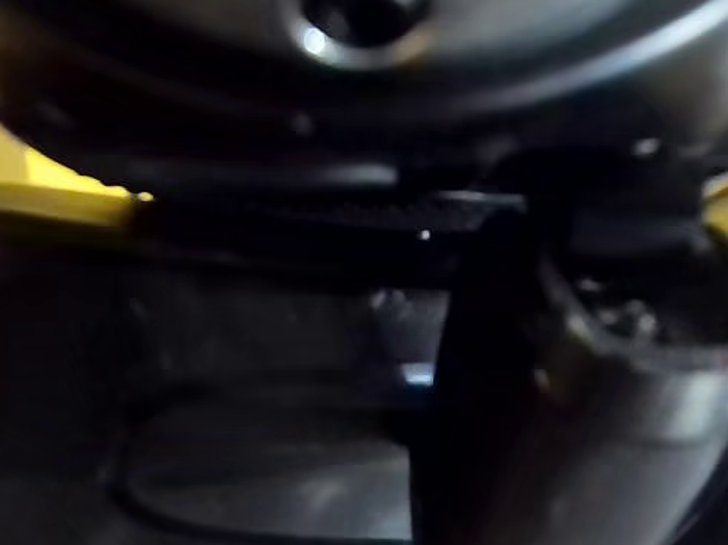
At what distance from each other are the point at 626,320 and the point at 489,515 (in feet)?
0.115

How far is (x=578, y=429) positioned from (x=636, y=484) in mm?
12

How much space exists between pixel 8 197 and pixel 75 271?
0.018 m

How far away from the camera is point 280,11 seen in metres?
0.046

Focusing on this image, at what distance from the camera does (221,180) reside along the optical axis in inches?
2.23

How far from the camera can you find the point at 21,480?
0.089m

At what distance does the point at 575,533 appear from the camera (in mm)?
59

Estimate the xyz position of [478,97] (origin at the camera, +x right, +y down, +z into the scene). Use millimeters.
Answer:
(12, -19, 51)

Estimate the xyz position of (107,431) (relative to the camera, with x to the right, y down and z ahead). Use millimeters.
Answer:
(-54, 34, 92)

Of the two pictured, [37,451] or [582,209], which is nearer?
[582,209]

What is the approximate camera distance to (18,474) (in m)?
0.089

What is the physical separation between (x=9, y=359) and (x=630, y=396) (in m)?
0.108

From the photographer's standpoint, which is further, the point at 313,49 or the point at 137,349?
the point at 137,349

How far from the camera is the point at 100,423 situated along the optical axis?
0.300 ft

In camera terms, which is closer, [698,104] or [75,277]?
[698,104]

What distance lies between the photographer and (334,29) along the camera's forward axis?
0.154ft

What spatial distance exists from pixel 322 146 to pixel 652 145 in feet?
0.126

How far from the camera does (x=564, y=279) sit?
51 millimetres

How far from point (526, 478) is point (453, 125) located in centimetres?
4.5

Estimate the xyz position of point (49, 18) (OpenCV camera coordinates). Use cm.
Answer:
(-3.0, -2.4, 4.6)

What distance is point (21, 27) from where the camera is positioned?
0.047m
